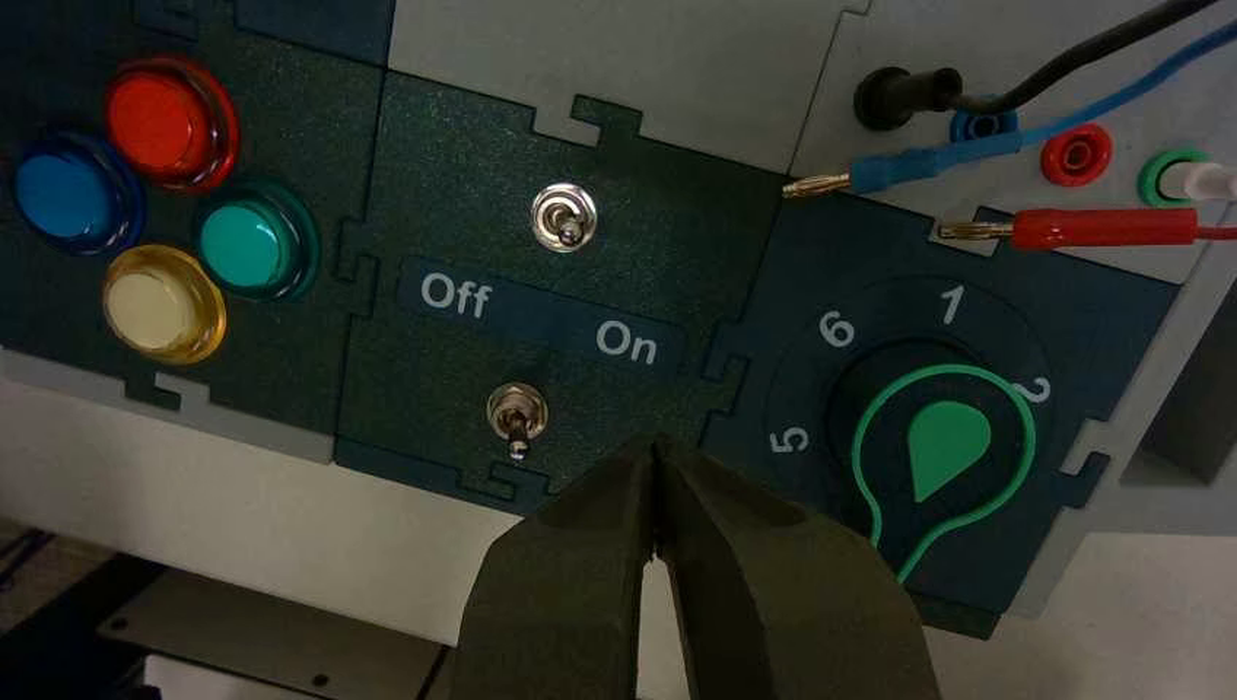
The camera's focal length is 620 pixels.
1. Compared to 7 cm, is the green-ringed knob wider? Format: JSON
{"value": false}
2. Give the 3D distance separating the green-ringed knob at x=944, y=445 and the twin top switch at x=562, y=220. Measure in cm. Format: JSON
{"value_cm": 10.4}
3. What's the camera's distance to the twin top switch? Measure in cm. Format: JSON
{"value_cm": 15.3}
